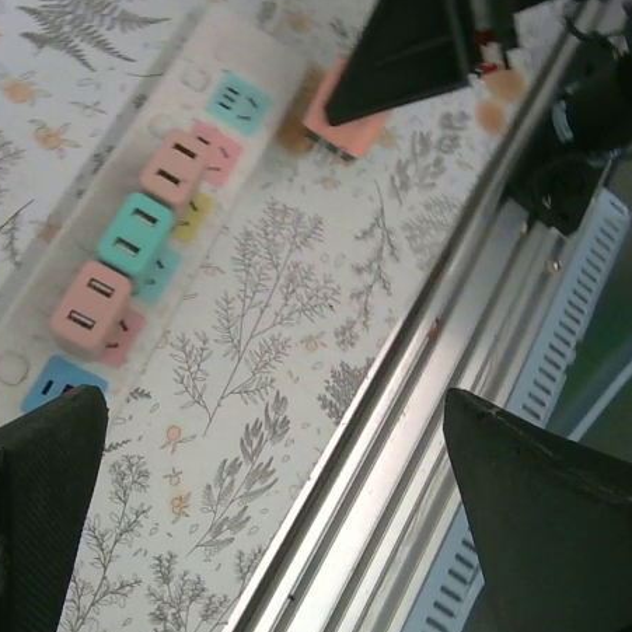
<question>Which would a vertical shutter slit moving right-to-left across the frame expose first, the blue USB block at x=135, y=237 or the power strip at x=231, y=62?</question>
<answer>The power strip</answer>
<question>Looking from the camera, should the label 'the blue USB block at x=135, y=237 is on the right of the power strip' be rejected?</question>
<answer>Yes</answer>
